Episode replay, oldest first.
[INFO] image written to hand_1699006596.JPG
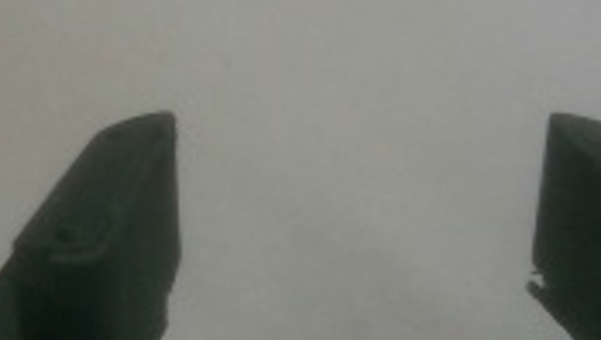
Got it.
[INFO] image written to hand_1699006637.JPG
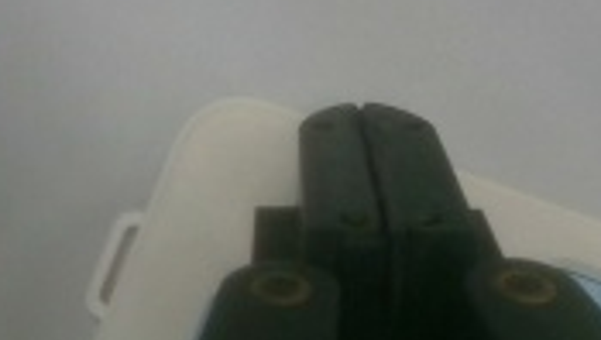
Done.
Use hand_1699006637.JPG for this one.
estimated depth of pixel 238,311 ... 70 mm
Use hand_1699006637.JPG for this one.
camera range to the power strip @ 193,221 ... 124 mm
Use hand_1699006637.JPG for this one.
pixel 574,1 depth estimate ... 162 mm
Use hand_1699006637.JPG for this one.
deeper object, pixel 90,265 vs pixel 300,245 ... Pixel 90,265
